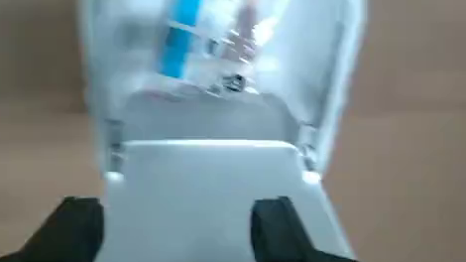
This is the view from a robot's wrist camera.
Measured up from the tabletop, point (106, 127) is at 4.4 in.
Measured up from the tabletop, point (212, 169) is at 4.6 in.
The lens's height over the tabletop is 12.1 in.
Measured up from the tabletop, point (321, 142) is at 4.5 in.
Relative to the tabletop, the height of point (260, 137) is 3.3 in.
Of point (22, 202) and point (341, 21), point (341, 21) is higher.
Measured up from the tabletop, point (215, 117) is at 2.1 in.
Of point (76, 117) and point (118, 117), point (118, 117) is higher.
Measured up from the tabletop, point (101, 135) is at 4.5 in.
